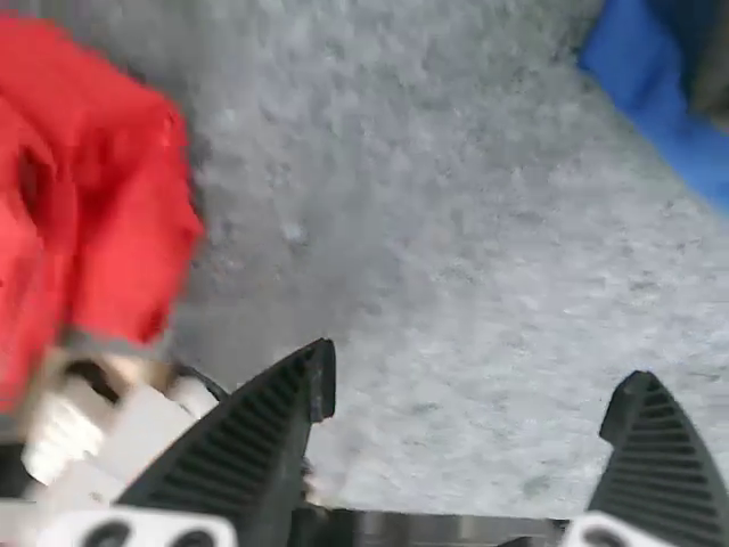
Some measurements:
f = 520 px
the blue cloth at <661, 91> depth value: 165 mm
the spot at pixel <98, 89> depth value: 175 mm
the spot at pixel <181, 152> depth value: 193 mm
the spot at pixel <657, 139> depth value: 175 mm
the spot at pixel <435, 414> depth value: 247 mm
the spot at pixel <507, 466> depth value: 260 mm
